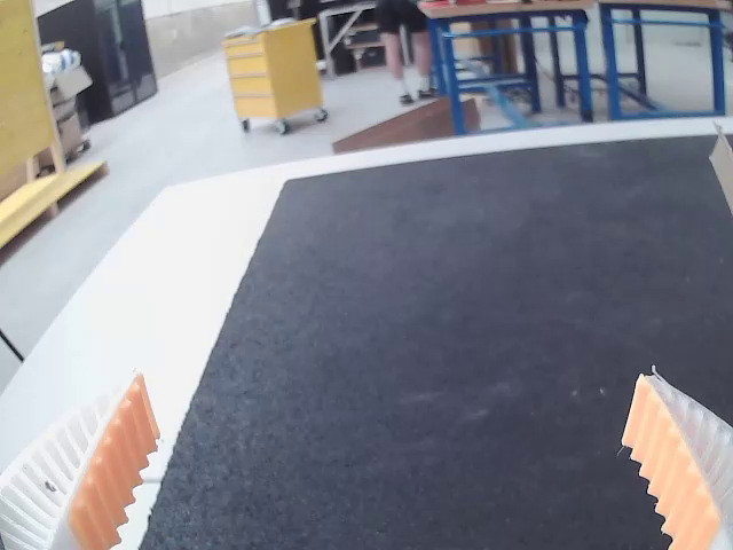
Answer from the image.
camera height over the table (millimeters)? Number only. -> 274
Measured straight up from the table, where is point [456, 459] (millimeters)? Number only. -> 0
